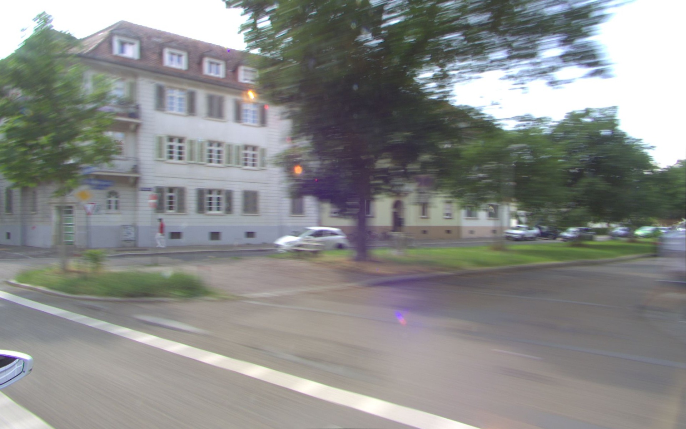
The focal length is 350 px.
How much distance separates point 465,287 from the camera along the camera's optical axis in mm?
8676

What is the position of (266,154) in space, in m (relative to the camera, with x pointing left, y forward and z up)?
(5.94, 27.03, 4.92)

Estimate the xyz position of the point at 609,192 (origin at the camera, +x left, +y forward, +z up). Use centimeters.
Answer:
(-1640, 2159, 166)

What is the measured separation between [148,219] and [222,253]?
25.1 feet

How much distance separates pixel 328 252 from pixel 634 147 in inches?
877

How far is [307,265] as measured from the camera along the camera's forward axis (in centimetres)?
1244

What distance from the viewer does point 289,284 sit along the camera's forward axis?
9335 millimetres

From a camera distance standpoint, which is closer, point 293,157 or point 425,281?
point 425,281

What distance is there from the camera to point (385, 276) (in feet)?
33.6

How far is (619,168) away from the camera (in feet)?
68.1

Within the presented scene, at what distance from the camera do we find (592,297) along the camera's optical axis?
7.49 metres

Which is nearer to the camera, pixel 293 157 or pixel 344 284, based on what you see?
pixel 344 284

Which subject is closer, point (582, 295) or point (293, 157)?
point (582, 295)

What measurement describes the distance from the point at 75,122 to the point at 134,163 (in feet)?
46.5

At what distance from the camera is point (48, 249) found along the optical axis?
20.2 m

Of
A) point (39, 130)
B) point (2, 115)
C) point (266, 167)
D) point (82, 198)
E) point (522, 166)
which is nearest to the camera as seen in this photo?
point (82, 198)

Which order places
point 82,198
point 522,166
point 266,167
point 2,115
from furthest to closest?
1. point 266,167
2. point 522,166
3. point 2,115
4. point 82,198

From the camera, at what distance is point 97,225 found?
2170cm

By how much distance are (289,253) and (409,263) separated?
6141 mm

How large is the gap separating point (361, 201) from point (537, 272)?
6329mm

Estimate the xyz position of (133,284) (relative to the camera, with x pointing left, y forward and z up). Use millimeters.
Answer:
(4622, 7711, -1337)

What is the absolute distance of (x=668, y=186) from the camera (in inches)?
1307

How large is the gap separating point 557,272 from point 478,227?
2975cm
